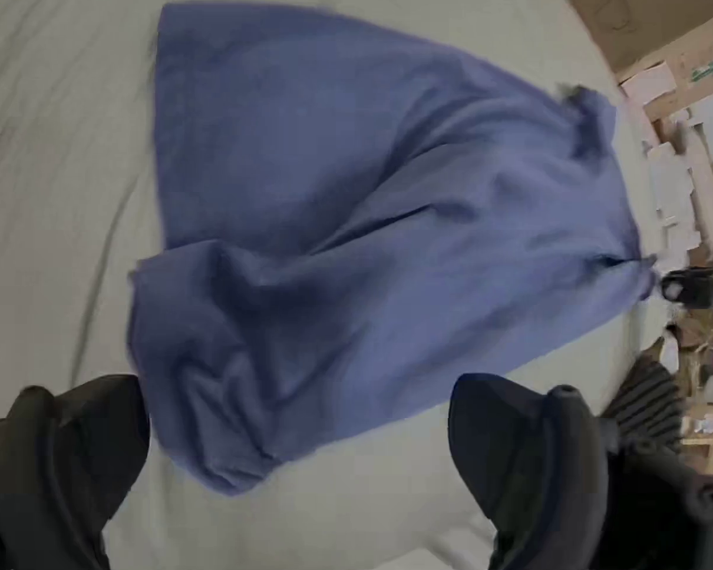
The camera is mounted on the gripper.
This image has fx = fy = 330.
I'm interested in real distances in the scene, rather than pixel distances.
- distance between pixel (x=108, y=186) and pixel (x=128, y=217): 1.8 centimeters.
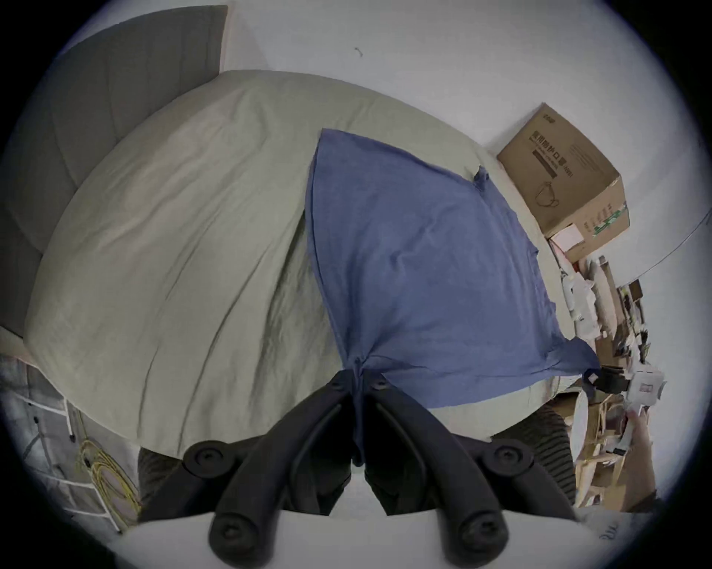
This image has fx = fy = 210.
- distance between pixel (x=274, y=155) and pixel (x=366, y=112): 40.6 centimeters.
